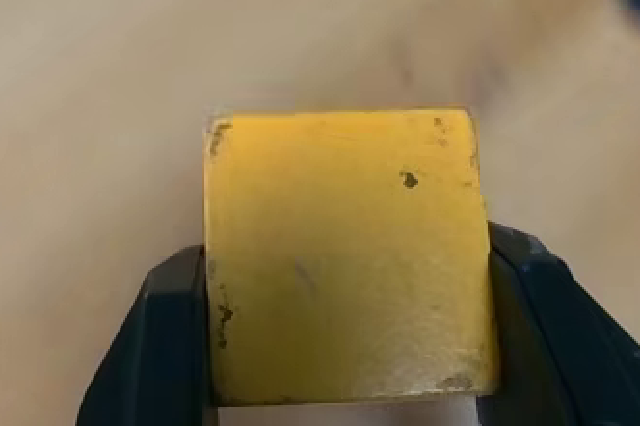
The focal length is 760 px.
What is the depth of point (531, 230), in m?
0.174
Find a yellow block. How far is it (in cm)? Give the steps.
Pixel: (346, 239)
Opposite edges: (344, 112), (354, 399)
Apparent span = √((354 − 344)² + (399 − 112)²) = 287 px
True span ≈ 4.0 cm
Distance from the camera = focal length × true span / apparent span = 760 × 4.0 / 287 = 10.6 cm
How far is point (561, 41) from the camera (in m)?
0.191
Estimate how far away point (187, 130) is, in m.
0.194
